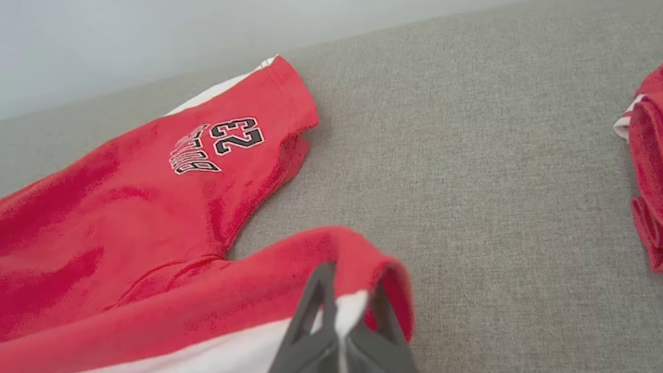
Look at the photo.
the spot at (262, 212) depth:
216 millimeters
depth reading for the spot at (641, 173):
149 millimeters
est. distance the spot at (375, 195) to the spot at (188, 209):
92 millimeters
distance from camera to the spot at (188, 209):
224 millimeters
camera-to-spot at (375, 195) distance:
198 millimeters
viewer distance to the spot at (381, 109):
226 millimeters
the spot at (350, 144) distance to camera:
221 millimeters
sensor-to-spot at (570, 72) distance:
206 millimeters
